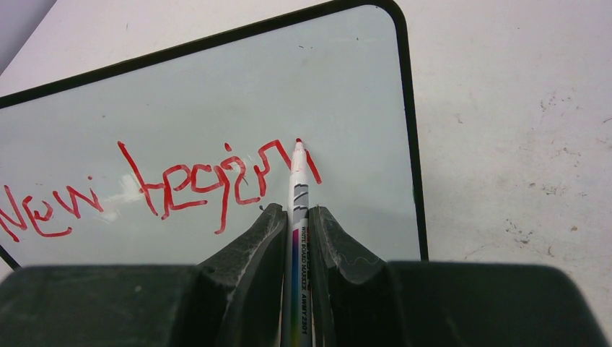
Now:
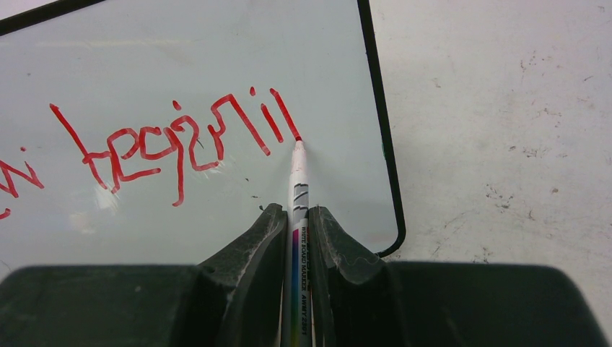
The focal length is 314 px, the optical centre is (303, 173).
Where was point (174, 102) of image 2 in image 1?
[226, 144]
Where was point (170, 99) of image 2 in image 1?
[223, 141]
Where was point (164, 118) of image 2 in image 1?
[216, 158]
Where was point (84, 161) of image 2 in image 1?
[141, 191]
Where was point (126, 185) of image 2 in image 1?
[175, 213]
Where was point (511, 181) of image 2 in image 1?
[530, 217]
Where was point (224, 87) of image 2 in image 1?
[272, 132]
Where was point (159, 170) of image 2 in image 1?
[205, 202]
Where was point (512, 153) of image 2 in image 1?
[532, 190]
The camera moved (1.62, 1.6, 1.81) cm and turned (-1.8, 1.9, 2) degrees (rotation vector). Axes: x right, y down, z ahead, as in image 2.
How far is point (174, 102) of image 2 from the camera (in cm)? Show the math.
Same point in image 1: (226, 144)
Lens distortion: small
Without the rotation = (226, 144) rotated by (1.8, -1.9, -2) degrees = (213, 137)
Shift in x = 213 − 174 = 39 px
Pixels from centre = 213 − 303 = -90 px
Depth = (focal length × move right − pixels from centre × move ahead) ÷ shift = (314 × 1.62 − (-90) × 1.81) ÷ 39 = (508.68 − (-162.9)) ÷ 39 = 671.58 ÷ 39 = 17.2 cm
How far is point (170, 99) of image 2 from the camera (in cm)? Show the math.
Same point in image 1: (223, 141)
Lens distortion: small
Without the rotation = (223, 141) rotated by (1.8, -1.9, -2) degrees = (210, 134)
Shift in x = 210 − 170 = 40 px
Pixels from centre = 210 − 303 = -93 px
Depth = (focal length × move right − pixels from centre × move ahead) ÷ shift = (314 × 1.62 − (-93) × 1.81) ÷ 40 = (508.68 − (-168.33)) ÷ 40 = 677.01 ÷ 40 = 16.9 cm
